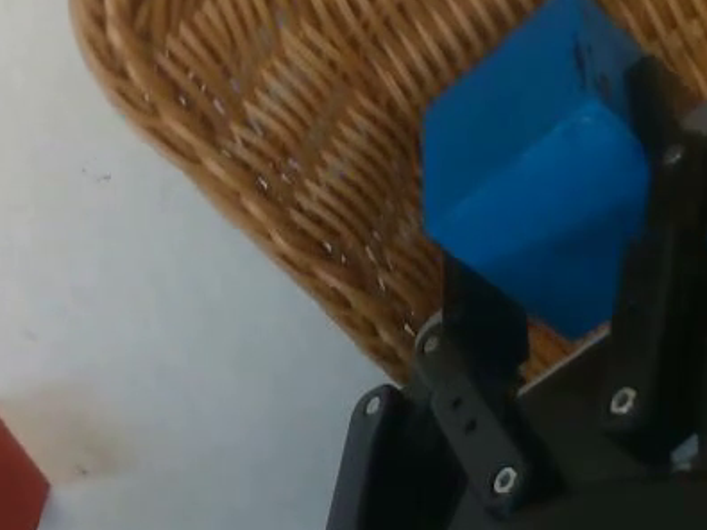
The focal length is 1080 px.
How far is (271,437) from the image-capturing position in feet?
1.333

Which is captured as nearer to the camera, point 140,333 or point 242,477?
point 140,333

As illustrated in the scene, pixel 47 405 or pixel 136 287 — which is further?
pixel 47 405

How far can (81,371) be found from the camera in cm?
38.8

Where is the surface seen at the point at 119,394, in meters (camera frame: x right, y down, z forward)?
(-0.083, 0.046, 0.394)

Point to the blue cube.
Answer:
[534, 183]

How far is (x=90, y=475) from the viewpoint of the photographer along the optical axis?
16.61 inches

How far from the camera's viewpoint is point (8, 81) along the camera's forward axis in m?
0.318

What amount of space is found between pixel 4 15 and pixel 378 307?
0.127m

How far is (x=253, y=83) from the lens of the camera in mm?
274

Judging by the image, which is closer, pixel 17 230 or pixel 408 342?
pixel 408 342

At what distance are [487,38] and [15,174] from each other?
0.148m

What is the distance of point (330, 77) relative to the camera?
29.0cm

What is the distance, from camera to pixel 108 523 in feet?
1.444

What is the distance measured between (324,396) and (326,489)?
5.2 centimetres

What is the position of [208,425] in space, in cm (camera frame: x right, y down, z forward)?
(-5.3, 5.9, 40.3)

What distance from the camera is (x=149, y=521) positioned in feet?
1.440

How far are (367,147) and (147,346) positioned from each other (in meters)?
0.127
